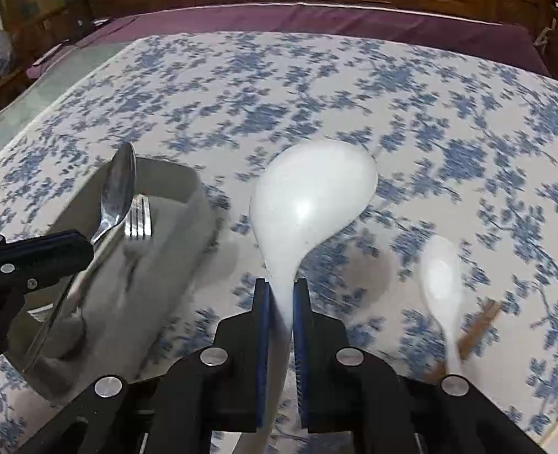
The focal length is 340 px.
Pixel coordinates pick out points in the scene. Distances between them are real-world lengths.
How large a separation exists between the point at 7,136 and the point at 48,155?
0.794ft

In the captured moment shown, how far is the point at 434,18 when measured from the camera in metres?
0.808

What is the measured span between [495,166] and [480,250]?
11.1cm

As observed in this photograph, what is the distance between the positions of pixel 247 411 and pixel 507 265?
0.813 feet

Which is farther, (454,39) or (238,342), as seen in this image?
(454,39)

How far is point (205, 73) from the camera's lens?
0.488m

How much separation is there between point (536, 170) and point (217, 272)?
33.2cm

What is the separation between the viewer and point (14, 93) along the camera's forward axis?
1295 millimetres

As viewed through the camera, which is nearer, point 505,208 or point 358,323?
point 358,323

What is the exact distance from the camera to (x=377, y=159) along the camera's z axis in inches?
12.45

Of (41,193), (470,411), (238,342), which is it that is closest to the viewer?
(470,411)

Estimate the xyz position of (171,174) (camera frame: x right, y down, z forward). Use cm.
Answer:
(-9.4, -4.5, 28.5)

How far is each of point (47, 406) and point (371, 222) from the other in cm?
31.5

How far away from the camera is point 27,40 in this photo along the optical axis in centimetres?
118.3

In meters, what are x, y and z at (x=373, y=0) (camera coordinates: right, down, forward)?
(0.319, -0.752, 0.925)

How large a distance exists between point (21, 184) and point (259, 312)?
482 mm

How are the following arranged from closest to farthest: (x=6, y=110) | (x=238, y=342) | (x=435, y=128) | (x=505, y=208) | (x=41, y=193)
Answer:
(x=238, y=342)
(x=505, y=208)
(x=435, y=128)
(x=41, y=193)
(x=6, y=110)

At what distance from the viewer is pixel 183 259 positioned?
249mm

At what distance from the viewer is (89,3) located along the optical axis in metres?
1.394

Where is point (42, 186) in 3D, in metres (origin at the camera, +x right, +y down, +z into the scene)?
(-0.321, -0.050, 0.378)

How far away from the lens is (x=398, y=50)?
462 millimetres

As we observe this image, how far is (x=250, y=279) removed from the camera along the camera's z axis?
25.8 cm

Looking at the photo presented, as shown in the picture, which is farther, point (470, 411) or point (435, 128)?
point (435, 128)
